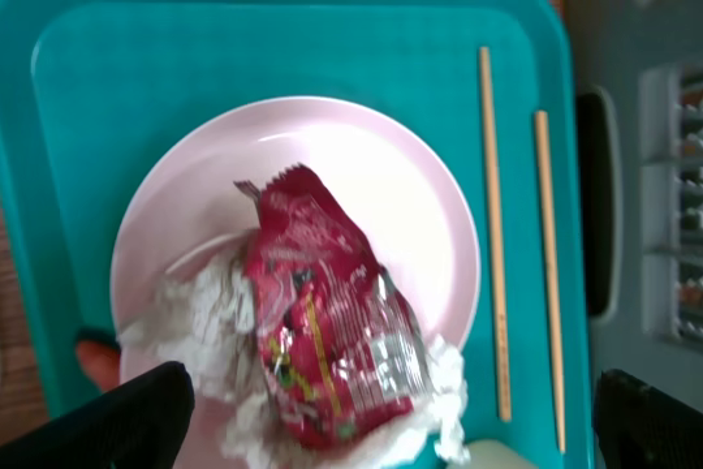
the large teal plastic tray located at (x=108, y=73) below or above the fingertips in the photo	above
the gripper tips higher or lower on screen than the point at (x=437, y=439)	higher
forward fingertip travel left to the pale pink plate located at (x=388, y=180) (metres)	0.16
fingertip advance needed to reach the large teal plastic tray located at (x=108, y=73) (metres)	0.14
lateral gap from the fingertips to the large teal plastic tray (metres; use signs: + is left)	0.14
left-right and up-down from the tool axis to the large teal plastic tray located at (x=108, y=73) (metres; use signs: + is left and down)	(0.14, -0.05)
